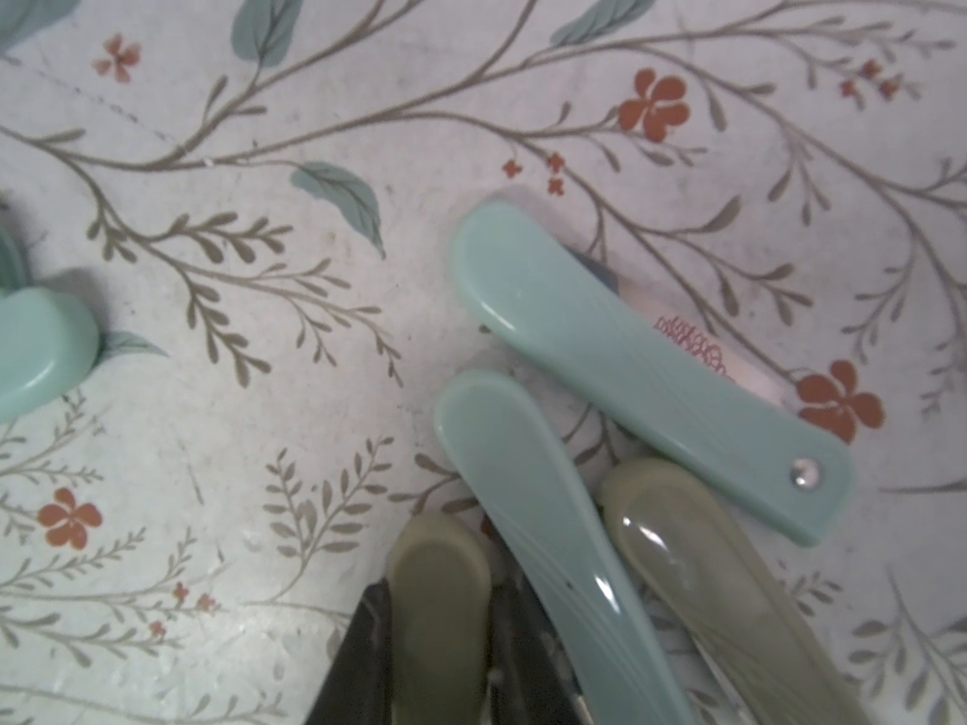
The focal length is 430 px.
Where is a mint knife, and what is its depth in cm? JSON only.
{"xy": [549, 524], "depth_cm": 9.2}
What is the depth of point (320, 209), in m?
0.100
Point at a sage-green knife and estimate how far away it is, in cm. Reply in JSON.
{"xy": [441, 630], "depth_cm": 8.7}
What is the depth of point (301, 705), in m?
0.101
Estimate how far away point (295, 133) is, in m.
0.100
